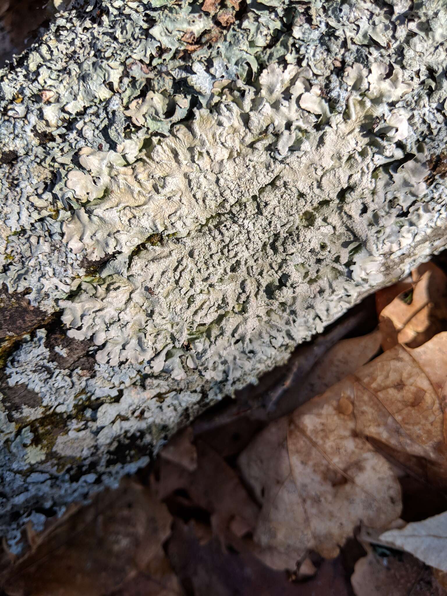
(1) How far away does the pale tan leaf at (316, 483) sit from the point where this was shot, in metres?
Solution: Approx. 0.185 metres
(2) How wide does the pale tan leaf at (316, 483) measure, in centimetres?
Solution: Approx. 6.2 centimetres
